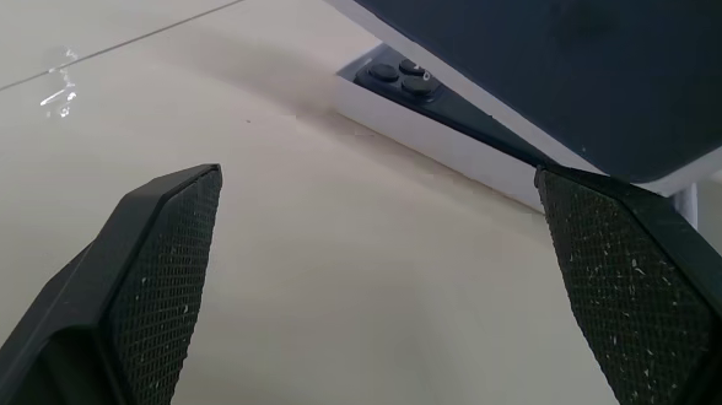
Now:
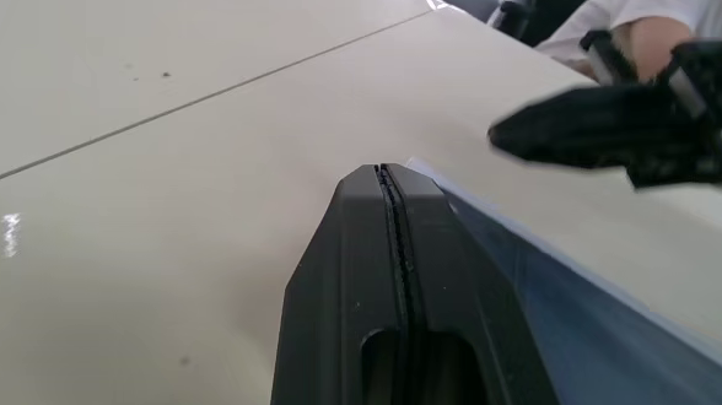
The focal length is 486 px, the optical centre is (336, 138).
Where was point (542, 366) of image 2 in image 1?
on the gripper
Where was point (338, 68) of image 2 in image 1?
out of view
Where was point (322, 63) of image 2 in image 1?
out of view
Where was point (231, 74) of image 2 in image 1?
out of view
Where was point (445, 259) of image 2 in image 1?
on the gripper
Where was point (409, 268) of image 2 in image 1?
on the gripper
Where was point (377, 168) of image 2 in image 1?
on the gripper
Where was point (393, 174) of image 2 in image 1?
on the gripper
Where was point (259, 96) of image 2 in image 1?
out of view
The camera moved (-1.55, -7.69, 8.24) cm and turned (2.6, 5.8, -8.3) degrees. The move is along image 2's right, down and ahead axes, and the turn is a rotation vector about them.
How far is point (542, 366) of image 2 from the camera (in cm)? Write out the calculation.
Same point in image 1: it moves with the camera, so can't triangulate
Depth by eye ≈ 5.6 cm
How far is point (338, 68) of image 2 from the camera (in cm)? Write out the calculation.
Same point in image 1: out of view, so can't triangulate
Depth by eye ≈ 36.7 cm
